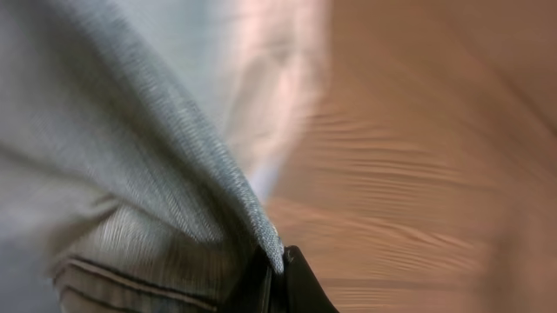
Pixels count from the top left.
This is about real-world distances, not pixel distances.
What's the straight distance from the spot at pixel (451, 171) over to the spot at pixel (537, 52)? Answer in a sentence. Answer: A string stretched from the spot at pixel (451, 171) to the spot at pixel (537, 52) would measure 32.5 centimeters.
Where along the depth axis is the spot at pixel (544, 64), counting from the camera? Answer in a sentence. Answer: The spot at pixel (544, 64) appears at a camera distance of 55.4 centimeters.
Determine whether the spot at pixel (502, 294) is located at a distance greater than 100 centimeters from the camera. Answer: nope
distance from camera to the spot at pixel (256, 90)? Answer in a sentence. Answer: The camera sees the spot at pixel (256, 90) at a depth of 24.9 centimeters.
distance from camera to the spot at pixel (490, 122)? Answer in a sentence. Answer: The camera sees the spot at pixel (490, 122) at a depth of 51.8 centimeters.
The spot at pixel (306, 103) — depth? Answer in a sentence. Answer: From the viewpoint of this photo, the spot at pixel (306, 103) is 28.0 centimeters away.
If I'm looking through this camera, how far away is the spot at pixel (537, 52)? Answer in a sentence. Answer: The spot at pixel (537, 52) sits 52.7 centimeters from the camera.
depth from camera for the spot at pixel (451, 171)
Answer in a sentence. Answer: The distance between the lens and the spot at pixel (451, 171) is 43.3 centimeters.
